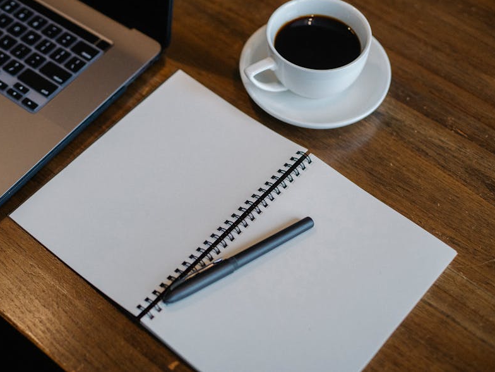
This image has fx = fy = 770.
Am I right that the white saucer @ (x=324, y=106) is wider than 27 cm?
no

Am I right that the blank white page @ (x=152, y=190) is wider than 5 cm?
yes

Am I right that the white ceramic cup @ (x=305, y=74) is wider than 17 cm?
no

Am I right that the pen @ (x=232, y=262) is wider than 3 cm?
no

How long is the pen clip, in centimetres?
roughly 4.8 cm

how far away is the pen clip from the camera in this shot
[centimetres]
roughly 63.7 cm

